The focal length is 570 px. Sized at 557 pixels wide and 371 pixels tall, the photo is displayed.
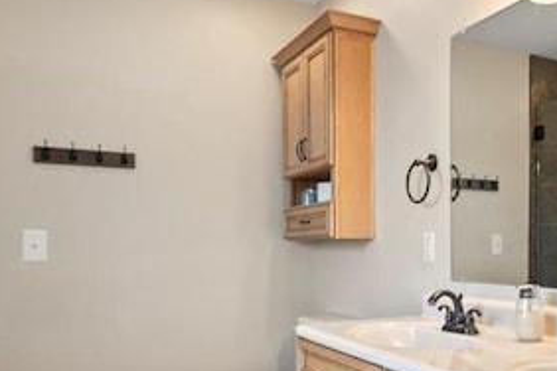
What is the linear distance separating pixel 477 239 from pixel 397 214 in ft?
1.71

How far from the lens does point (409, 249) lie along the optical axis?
7.62 ft

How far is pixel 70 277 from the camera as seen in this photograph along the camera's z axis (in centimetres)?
281

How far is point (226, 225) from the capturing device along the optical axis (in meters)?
3.06

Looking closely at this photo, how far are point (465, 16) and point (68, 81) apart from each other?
1.81 m

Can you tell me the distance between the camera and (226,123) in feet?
10.3

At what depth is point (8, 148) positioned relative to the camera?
2794 mm

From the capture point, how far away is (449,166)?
2.09m

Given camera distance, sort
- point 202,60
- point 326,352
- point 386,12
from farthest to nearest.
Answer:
point 202,60, point 386,12, point 326,352

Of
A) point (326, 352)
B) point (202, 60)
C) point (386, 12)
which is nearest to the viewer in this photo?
point (326, 352)

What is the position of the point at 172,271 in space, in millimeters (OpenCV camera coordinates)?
(-502, 441, 2955)

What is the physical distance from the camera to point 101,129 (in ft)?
9.60

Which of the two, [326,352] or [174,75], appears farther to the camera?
[174,75]

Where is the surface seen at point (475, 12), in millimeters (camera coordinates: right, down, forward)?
(710, -612, 2036)

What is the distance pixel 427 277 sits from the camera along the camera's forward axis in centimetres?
219

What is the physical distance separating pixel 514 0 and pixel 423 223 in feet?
2.86

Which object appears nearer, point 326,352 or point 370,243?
point 326,352

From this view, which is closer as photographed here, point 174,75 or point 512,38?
point 512,38

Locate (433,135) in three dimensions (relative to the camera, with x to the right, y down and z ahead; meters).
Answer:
(0.61, -0.19, 2.20)

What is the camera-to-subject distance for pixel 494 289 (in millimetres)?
1816

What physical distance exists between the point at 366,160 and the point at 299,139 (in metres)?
0.45

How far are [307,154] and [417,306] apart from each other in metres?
0.97

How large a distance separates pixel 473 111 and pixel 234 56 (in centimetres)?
153
